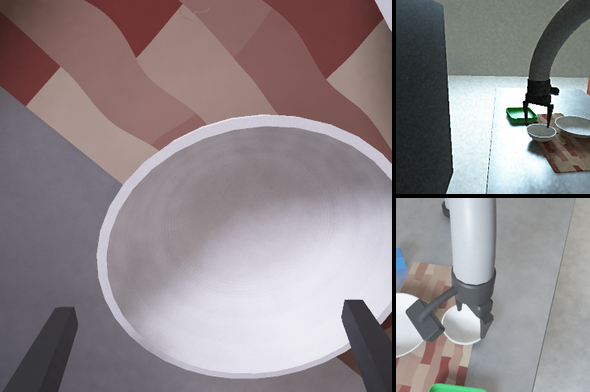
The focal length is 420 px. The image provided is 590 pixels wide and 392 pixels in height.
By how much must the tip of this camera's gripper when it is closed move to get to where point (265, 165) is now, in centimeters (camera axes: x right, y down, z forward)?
(2.1, -4.5, 2.6)

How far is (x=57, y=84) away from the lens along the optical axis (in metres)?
0.14

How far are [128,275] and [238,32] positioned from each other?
0.296 feet

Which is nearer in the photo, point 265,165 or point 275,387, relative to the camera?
point 265,165

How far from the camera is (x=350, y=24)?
13.1 centimetres

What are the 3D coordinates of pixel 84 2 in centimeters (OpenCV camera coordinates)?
(-3.4, -5.8, 12.8)

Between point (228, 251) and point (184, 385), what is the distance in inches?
3.55

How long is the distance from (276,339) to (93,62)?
0.407 feet

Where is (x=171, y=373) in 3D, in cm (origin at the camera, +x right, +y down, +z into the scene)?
(-1.2, 8.9, 21.1)

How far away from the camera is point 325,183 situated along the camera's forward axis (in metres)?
0.15

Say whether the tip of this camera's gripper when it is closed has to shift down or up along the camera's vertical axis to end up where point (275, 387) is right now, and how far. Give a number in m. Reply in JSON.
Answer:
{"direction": "down", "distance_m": 0.066}

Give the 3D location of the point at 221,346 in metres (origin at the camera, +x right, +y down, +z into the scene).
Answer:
(0.010, 0.060, 0.166)

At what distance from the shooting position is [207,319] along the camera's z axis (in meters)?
0.17

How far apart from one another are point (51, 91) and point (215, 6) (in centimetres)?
6.0

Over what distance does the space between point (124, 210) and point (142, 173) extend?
0.062ft

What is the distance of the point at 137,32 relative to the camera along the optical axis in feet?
0.43

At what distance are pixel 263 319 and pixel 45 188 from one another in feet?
0.33

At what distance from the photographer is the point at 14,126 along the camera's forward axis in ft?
0.49

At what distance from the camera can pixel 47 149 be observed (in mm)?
154

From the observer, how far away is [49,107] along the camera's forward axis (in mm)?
143

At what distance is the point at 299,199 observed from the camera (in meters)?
0.16
